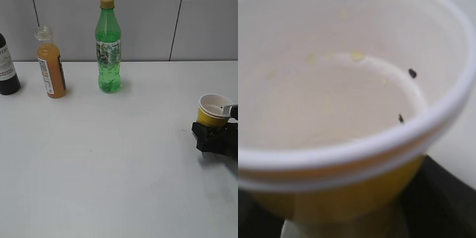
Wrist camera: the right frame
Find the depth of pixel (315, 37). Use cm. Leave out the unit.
8.2
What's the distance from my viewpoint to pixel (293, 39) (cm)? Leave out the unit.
8.0
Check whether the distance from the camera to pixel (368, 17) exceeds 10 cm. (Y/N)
N
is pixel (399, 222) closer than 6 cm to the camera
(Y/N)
N
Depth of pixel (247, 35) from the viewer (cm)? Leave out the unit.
7.1
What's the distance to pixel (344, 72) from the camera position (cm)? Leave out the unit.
9.1
